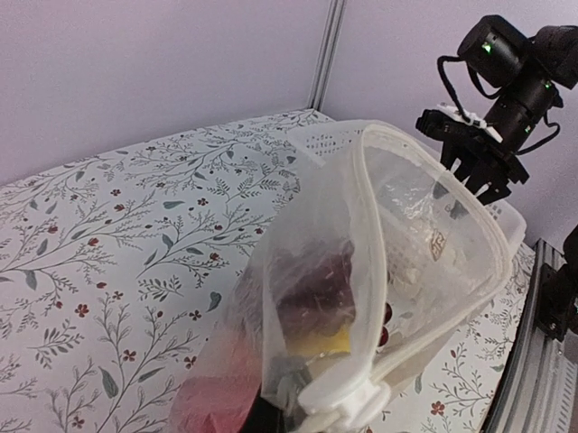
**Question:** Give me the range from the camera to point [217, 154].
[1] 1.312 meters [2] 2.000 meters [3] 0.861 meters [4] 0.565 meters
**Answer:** 4

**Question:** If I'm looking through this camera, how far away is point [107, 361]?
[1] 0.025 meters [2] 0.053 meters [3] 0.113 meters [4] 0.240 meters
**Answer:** 4

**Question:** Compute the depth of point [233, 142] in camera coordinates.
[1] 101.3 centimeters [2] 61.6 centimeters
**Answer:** 2

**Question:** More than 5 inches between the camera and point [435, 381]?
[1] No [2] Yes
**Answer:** 2

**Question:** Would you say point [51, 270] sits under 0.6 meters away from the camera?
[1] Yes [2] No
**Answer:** 1

